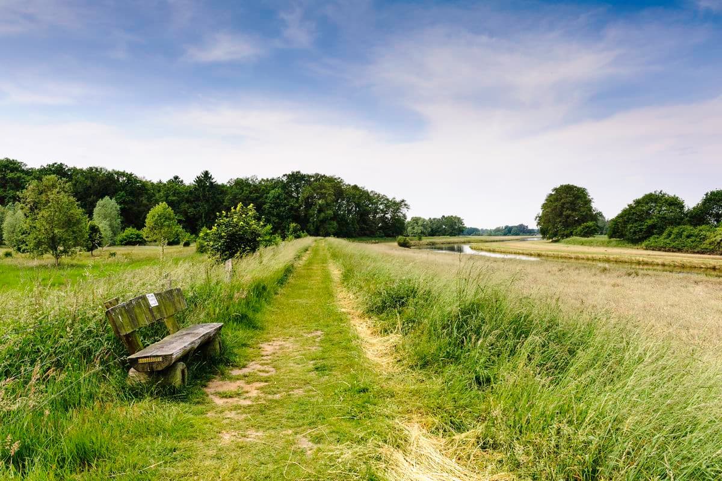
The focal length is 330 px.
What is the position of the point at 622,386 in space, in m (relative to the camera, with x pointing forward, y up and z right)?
(3.01, -1.33, 2.38)

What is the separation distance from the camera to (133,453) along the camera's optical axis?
107 inches

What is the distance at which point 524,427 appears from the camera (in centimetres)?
280

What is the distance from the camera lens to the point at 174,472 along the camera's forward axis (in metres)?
2.59

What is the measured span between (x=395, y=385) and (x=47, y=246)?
85.4ft

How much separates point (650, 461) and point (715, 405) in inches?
38.6

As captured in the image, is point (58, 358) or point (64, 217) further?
point (64, 217)

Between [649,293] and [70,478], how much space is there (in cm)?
1522

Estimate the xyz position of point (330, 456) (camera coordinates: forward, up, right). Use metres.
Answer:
(2.84, -1.86, -0.27)

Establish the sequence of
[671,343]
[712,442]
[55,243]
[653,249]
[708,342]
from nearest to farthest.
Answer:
[712,442], [671,343], [708,342], [55,243], [653,249]

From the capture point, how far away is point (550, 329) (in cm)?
448

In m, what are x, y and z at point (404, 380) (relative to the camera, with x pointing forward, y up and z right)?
(4.30, -1.82, 0.56)

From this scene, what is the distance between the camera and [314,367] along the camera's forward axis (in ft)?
16.3

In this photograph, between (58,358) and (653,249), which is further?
(653,249)

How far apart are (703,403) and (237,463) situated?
143 inches

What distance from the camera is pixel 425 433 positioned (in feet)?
10.4

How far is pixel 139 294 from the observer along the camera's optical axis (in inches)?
194

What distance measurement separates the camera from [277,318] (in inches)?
302

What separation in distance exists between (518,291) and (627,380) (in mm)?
3184

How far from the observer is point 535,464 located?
2.49 metres

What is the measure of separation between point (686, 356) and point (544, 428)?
236 centimetres

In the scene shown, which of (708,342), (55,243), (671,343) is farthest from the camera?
(55,243)

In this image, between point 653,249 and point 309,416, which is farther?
point 653,249
